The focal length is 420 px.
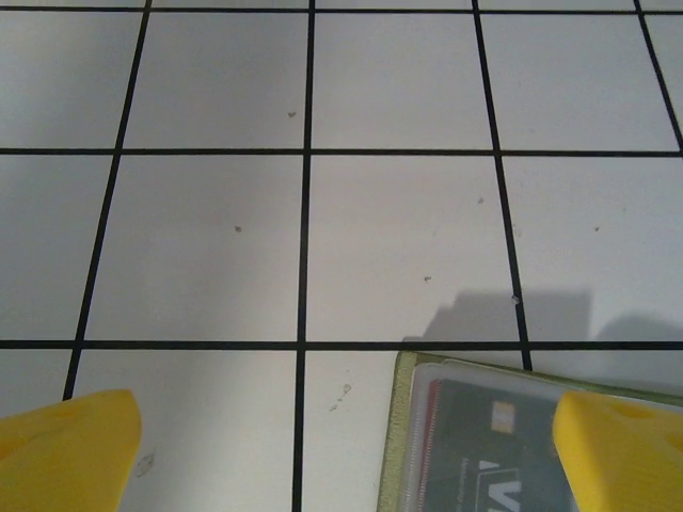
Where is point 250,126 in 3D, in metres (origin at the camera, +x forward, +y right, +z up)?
(0.225, -0.048, 0.071)

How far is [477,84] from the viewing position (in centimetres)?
23.5

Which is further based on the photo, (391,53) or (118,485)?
(391,53)

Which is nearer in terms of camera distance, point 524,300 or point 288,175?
point 524,300

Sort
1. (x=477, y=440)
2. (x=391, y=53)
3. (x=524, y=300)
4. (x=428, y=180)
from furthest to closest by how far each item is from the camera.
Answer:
(x=391, y=53) > (x=428, y=180) > (x=524, y=300) > (x=477, y=440)

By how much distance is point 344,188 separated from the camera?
21.3 centimetres

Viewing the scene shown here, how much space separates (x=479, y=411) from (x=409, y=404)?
0.03 metres

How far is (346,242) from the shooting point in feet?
0.67

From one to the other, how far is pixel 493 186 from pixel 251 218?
0.12 metres

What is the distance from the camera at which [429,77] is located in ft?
0.78

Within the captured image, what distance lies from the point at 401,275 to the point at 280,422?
84mm

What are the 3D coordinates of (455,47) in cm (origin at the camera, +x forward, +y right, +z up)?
(24.4, 6.7, 12.3)

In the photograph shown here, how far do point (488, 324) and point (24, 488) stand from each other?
6.77 inches

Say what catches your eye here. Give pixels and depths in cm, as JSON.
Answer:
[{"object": "dark credit card", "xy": [491, 453], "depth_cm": 17.1}]

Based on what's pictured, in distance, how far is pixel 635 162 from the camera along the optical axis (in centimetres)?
21.9

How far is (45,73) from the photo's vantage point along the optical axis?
237 millimetres

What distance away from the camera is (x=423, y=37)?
0.809 ft

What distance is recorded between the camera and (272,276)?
0.20m
